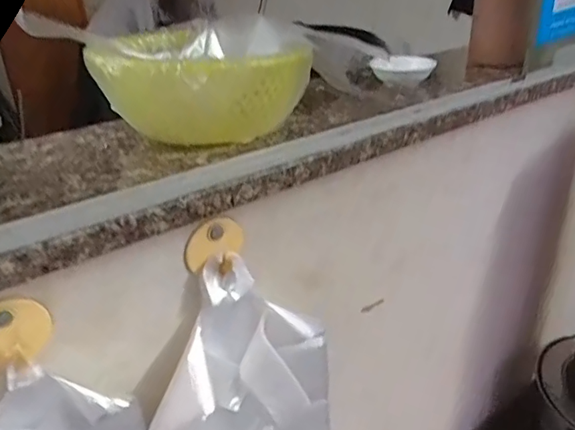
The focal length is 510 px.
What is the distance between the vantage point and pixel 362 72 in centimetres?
58.0

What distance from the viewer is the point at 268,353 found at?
17.24 inches

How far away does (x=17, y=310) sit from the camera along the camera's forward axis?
12.58 inches

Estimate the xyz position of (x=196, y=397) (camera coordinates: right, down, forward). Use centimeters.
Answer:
(-6.9, 14.0, 38.6)

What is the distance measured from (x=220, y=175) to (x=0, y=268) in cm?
14.0

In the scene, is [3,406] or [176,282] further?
[176,282]

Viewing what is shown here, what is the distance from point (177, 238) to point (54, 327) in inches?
4.02

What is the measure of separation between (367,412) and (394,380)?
71mm

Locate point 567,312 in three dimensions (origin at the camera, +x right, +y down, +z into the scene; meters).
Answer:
(0.511, 0.178, 0.921)

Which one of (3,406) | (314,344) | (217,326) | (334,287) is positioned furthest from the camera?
(334,287)

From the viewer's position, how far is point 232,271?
1.309 feet

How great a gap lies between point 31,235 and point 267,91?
189mm

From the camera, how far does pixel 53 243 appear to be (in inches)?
10.83

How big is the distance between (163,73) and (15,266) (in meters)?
0.149

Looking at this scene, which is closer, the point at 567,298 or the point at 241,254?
the point at 241,254

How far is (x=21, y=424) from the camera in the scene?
0.339m

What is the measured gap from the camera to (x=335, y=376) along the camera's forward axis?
800 mm

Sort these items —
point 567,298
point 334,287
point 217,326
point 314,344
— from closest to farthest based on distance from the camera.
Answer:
point 217,326, point 314,344, point 334,287, point 567,298

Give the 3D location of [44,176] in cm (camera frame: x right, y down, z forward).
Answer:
(-17.1, -2.7, 35.5)

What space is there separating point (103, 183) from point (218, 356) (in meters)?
0.191

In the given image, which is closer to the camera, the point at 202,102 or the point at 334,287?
the point at 202,102

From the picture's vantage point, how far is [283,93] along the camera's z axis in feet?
1.294

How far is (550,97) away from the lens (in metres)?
0.600
